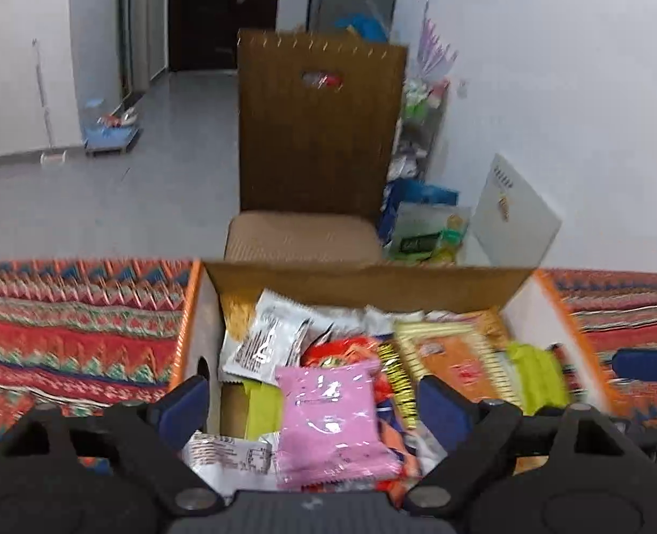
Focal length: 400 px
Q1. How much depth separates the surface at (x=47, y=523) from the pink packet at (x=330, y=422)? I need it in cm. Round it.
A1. Approx. 20 cm.

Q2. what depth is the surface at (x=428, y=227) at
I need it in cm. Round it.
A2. Approx. 152 cm.

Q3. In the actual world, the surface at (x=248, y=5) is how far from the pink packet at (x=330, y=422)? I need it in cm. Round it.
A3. Approx. 453 cm.

